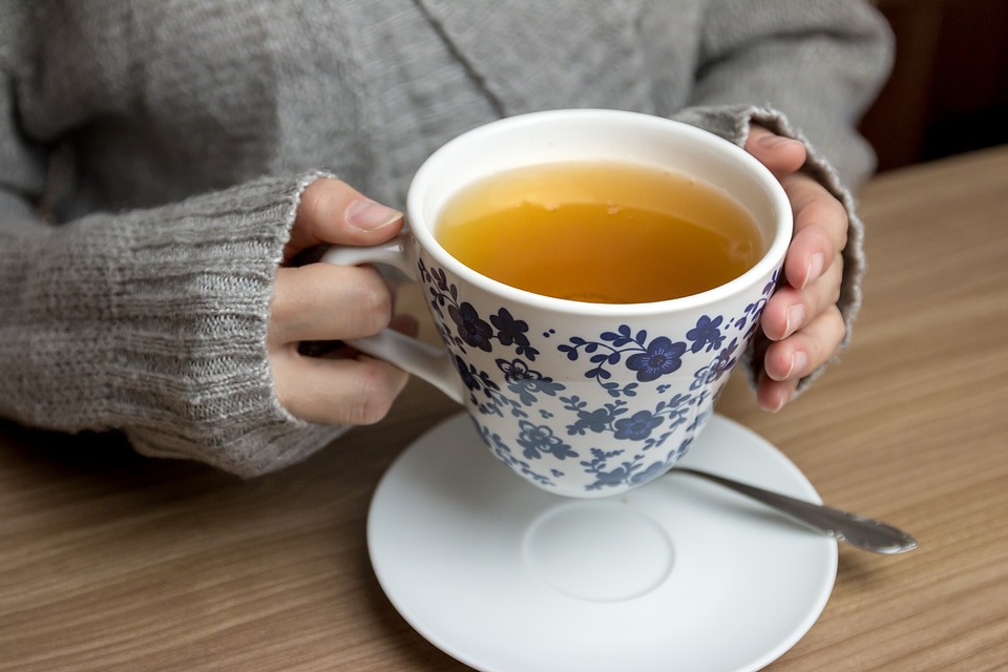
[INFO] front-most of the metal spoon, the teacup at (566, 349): The teacup
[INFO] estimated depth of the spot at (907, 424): 49 cm
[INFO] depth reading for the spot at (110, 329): 43 cm
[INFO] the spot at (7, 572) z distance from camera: 43 cm
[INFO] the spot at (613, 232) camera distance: 43 cm
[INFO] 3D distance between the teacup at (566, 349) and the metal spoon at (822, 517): 12 cm
